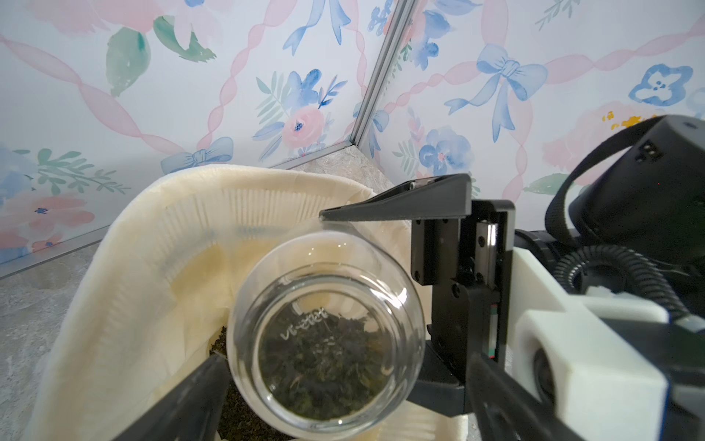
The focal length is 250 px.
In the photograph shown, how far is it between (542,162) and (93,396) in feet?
2.365

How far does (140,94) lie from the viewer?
369 mm

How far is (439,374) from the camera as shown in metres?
0.143

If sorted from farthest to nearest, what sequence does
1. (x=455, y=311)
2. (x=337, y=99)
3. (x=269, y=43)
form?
(x=337, y=99), (x=269, y=43), (x=455, y=311)

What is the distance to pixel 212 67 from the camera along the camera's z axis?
41.1cm

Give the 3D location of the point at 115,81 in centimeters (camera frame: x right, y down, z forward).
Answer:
(-32.0, -18.6, 34.0)

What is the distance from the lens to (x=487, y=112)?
571 mm

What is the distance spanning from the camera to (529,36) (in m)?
0.475

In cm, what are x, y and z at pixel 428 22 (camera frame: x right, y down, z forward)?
(19.2, -45.0, 58.3)

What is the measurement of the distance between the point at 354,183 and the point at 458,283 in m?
0.153

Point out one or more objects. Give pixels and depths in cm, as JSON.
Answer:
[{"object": "jar", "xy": [328, 336], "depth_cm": 9.2}]

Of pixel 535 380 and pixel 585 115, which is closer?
pixel 535 380

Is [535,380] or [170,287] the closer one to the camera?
[535,380]

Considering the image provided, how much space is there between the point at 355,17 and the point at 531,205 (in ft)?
1.848

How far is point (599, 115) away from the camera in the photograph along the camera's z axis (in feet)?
1.470

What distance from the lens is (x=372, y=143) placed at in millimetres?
838

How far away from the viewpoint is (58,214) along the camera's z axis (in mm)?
398

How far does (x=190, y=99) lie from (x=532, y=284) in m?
0.521
